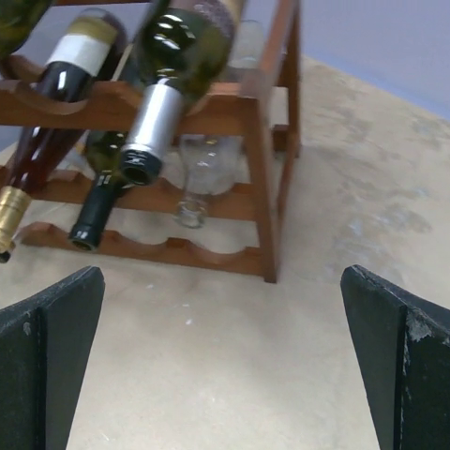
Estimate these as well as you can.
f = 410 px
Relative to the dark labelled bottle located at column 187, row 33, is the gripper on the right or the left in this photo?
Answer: right
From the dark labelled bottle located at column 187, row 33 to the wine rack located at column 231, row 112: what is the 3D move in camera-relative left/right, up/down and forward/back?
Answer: right by 3.1 centimetres, then down by 5.8 centimetres, then back by 0.2 centimetres
